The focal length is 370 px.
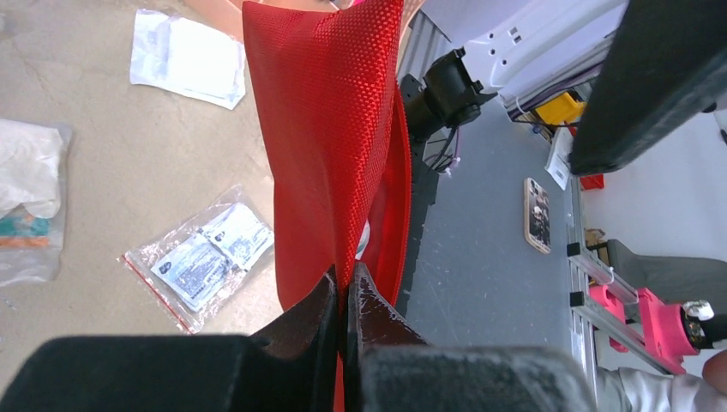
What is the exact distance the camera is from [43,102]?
0.984 feet

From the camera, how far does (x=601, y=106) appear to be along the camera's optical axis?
81 mm

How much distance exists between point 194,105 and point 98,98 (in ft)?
0.269

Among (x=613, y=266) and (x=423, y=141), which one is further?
(x=613, y=266)

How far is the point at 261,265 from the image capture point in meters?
0.369

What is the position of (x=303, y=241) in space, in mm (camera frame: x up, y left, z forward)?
(-14, 29, 161)

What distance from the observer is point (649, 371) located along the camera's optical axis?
816 mm

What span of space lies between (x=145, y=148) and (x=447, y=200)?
412 mm

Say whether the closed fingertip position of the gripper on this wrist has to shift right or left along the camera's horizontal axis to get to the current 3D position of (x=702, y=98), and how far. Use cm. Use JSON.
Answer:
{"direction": "right", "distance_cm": 6.9}

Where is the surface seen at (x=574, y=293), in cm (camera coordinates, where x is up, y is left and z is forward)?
(-16.6, -41.0, 72.8)

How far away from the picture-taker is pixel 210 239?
0.339m

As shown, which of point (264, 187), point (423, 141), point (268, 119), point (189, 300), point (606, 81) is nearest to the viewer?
point (606, 81)

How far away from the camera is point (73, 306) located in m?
0.270

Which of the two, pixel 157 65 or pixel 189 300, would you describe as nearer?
pixel 189 300

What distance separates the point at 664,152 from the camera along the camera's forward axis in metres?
2.621

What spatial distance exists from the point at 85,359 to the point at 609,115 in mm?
95

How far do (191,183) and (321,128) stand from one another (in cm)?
29.0

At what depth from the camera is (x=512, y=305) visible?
60.4 centimetres

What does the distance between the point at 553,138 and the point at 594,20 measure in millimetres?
547

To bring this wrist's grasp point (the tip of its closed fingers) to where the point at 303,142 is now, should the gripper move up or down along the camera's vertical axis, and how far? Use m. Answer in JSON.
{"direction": "up", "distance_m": 0.047}

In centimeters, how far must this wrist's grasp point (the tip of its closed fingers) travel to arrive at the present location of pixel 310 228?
2.4

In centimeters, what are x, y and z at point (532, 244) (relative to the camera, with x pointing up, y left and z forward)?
(-6.6, -31.2, 70.0)

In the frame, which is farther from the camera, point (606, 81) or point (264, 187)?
point (264, 187)

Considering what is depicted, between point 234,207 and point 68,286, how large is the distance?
5.64 inches

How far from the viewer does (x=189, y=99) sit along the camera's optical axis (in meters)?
0.379

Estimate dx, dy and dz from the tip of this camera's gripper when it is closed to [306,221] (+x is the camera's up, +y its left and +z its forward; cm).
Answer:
(2.0, 1.8, 0.4)

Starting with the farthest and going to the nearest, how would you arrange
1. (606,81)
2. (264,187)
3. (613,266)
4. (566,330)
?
1. (613,266)
2. (566,330)
3. (264,187)
4. (606,81)
